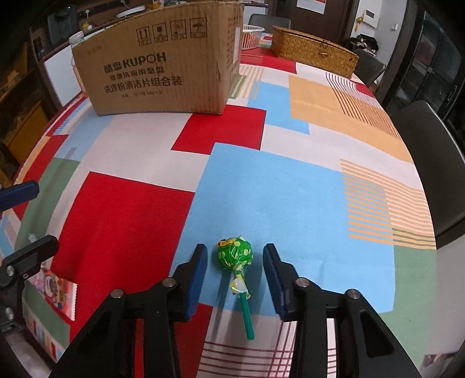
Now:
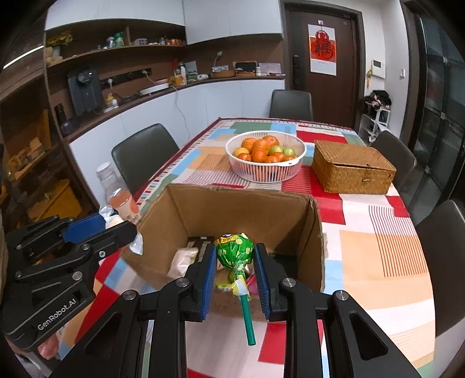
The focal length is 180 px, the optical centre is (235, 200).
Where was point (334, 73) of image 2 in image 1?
[322, 12]
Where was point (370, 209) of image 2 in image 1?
[327, 75]
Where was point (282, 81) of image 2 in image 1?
[264, 9]
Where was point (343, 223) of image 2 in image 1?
[294, 73]
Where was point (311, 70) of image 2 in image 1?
[298, 5]
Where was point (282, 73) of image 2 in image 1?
[264, 3]
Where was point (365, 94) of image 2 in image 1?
[352, 35]
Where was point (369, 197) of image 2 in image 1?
[328, 72]
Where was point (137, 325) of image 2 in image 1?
on the gripper
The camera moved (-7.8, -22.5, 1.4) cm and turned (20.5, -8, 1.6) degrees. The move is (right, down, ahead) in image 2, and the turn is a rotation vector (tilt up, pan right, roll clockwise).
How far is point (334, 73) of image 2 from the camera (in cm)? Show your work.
In image 1: (322, 12)
Lens distortion: too large to triangulate
Depth by eye ≈ 151.9 cm
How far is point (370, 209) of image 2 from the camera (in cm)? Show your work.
In image 1: (327, 75)
Lens distortion: too large to triangulate
Depth by eye ≈ 38.5 cm
